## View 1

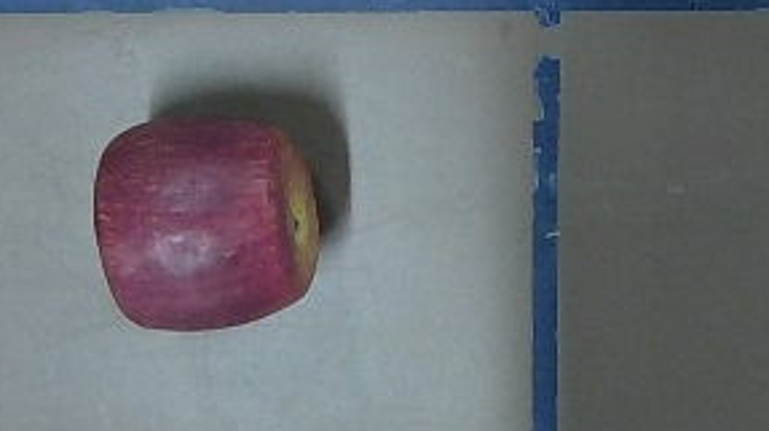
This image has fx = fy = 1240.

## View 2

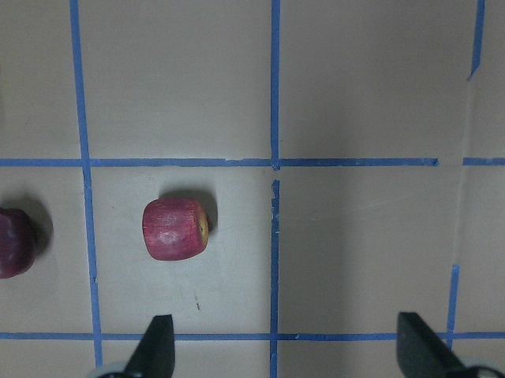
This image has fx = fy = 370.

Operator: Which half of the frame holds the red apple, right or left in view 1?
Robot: left
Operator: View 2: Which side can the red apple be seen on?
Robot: left
